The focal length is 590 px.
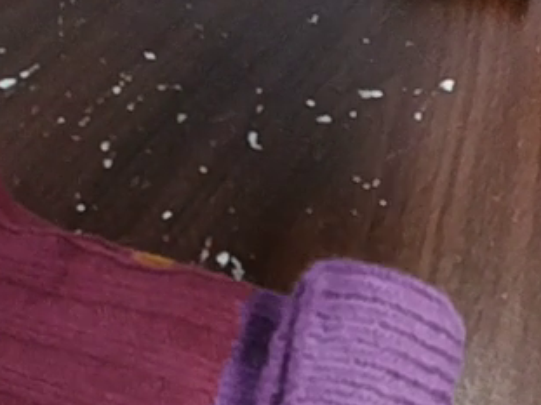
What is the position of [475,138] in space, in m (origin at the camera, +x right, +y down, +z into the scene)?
(0.066, -0.022, 0.181)

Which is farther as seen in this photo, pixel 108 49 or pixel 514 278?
pixel 108 49

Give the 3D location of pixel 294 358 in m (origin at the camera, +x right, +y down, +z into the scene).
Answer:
(0.004, 0.025, 0.090)

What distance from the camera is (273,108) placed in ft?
0.558

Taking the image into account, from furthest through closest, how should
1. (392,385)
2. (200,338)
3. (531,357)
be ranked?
1. (531,357)
2. (200,338)
3. (392,385)

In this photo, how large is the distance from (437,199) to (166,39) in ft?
0.321

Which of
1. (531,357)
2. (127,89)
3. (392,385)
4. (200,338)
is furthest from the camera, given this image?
(127,89)

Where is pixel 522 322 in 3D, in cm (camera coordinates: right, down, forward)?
(6.6, 3.0, 14.0)

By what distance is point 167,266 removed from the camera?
0.121 metres

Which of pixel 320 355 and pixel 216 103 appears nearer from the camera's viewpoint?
pixel 320 355

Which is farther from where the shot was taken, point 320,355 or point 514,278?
point 514,278

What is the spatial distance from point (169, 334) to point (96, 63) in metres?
0.097

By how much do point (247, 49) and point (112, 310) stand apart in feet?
0.349

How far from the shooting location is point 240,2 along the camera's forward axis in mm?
202

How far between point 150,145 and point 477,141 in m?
0.102

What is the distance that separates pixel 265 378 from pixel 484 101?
0.142 meters

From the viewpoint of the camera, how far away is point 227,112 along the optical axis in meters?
0.166

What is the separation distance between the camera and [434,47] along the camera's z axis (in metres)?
0.209

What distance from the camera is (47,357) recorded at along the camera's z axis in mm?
99

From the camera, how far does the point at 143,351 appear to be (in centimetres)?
10.4

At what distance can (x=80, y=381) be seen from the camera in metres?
0.097

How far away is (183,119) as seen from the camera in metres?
0.161
